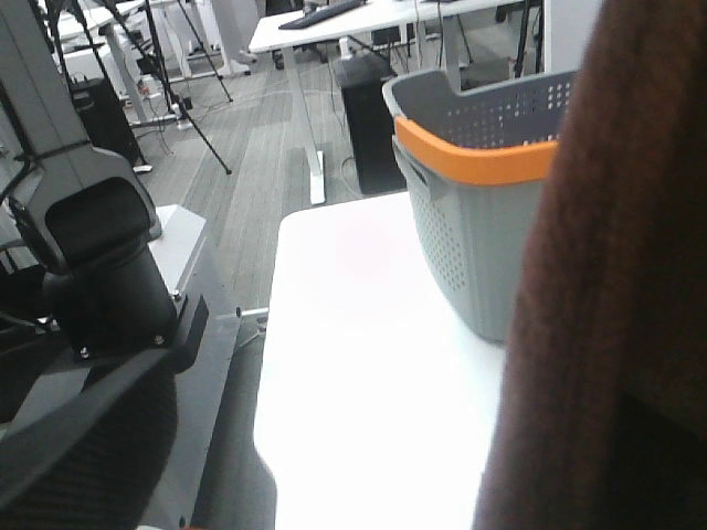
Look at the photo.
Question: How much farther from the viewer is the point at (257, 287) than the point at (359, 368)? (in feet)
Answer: It's 4.4 feet farther away.

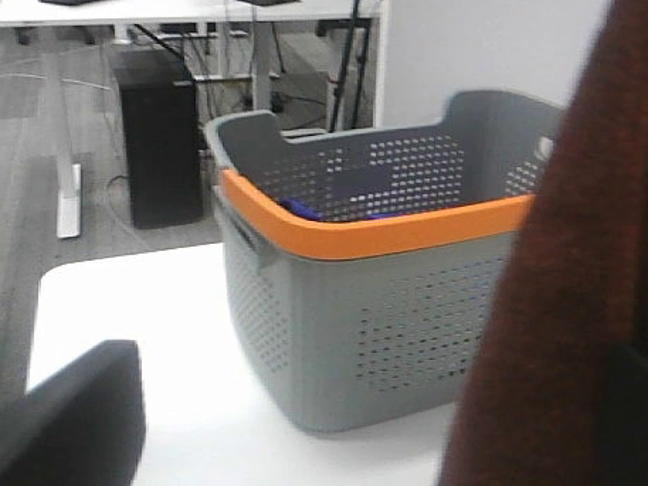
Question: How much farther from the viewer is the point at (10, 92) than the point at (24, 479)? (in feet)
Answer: It's 8.4 feet farther away.

